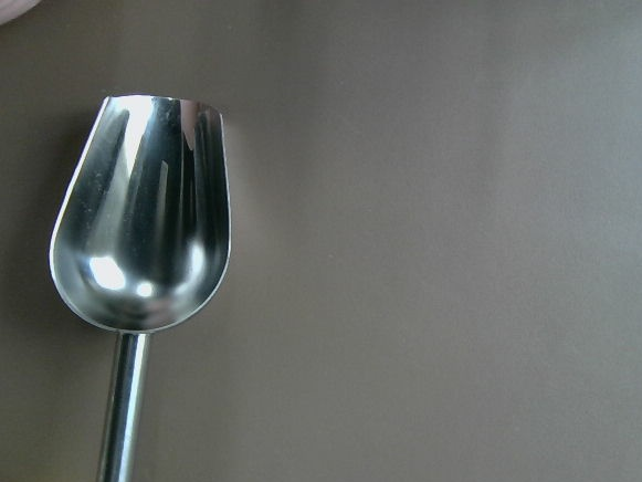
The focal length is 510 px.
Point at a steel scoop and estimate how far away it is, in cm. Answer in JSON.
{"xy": [140, 248], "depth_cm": 30.4}
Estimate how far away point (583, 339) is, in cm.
35.3
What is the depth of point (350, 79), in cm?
33.4
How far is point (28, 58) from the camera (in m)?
0.32
